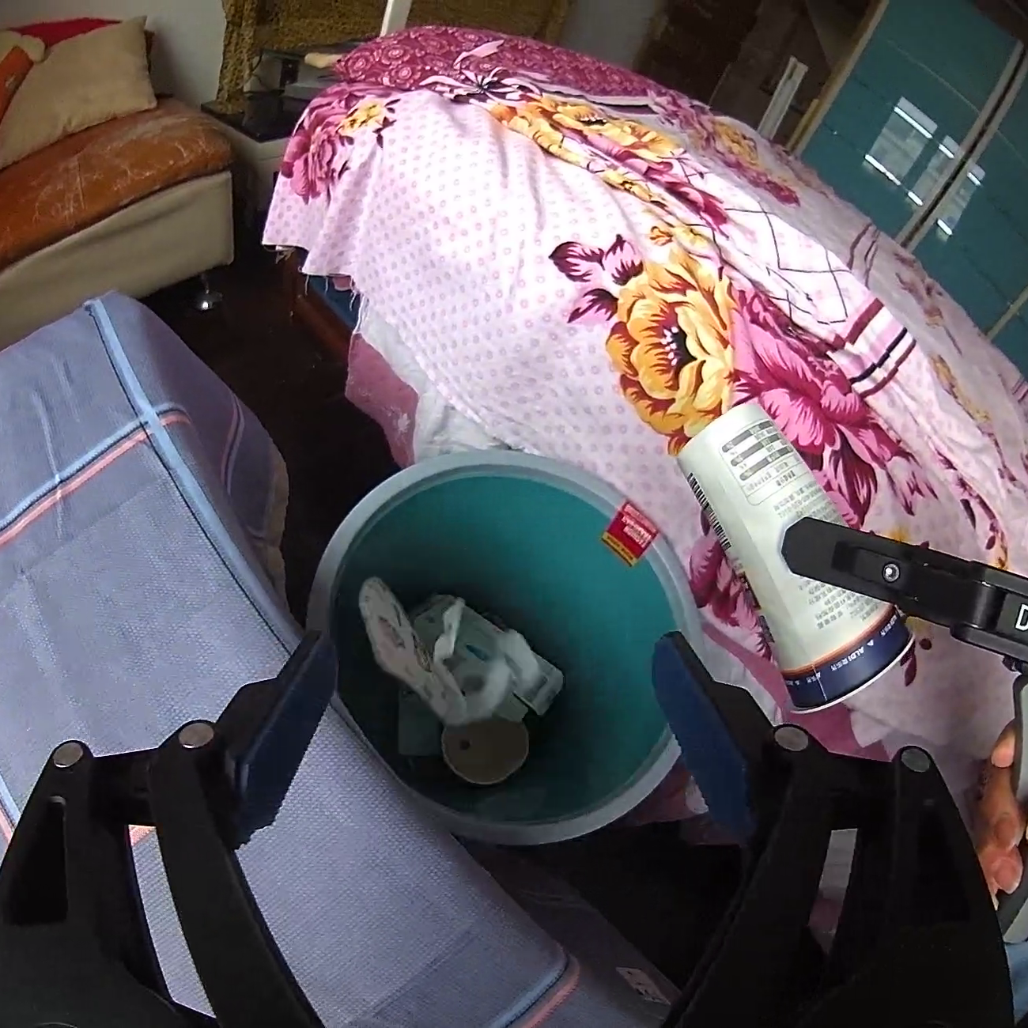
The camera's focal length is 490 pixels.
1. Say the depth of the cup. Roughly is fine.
15 centimeters.
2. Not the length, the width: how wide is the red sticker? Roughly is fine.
3 centimeters.
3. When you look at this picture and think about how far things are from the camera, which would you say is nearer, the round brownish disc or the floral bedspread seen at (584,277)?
The floral bedspread.
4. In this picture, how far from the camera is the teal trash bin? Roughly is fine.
36 centimeters.
